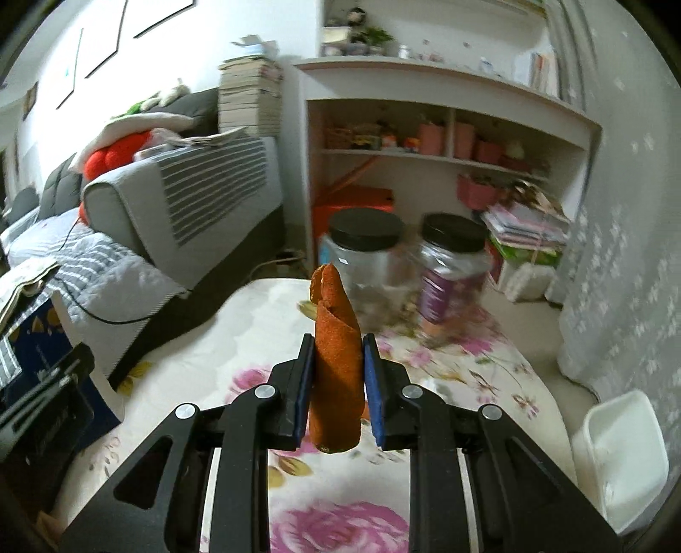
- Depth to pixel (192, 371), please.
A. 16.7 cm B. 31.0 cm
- B
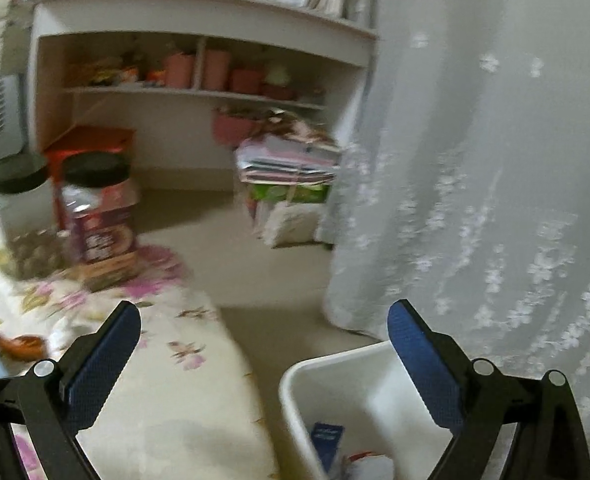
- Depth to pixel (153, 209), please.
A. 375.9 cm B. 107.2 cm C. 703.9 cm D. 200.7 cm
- B
